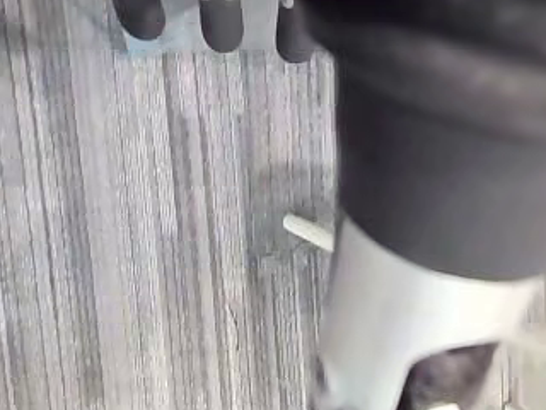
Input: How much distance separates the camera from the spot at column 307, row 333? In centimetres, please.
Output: Approx. 74.2 cm
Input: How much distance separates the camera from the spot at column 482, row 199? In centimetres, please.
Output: Approx. 8.6 cm
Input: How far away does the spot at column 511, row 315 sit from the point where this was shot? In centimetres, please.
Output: Approx. 11.2 cm
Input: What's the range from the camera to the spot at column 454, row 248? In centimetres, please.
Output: Approx. 9.5 cm
